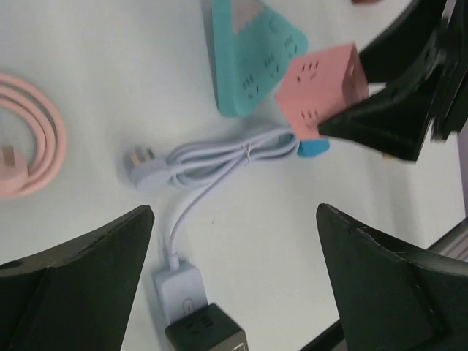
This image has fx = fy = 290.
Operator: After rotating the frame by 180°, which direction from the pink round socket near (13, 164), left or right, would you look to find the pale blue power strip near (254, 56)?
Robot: left
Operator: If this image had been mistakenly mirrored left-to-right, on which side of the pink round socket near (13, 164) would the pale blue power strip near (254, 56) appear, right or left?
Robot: left
